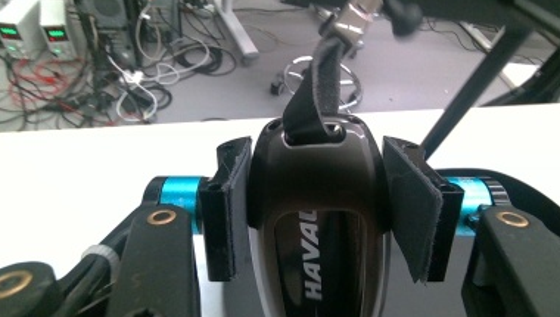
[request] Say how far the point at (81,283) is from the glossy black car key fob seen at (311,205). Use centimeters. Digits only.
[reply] 5.6
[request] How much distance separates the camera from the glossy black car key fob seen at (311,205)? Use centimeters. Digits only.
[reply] 8.9
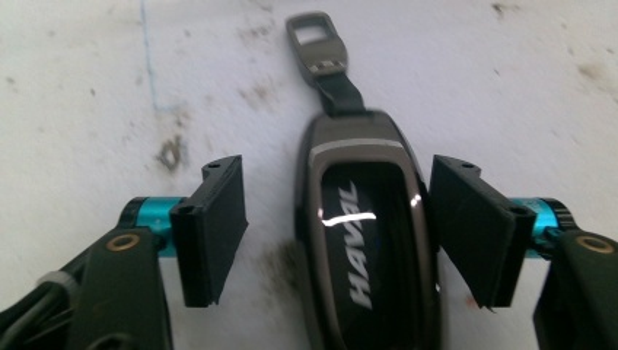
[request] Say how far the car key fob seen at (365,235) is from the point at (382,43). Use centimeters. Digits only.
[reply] 10.3
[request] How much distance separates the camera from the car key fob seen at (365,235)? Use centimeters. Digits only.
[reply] 8.3
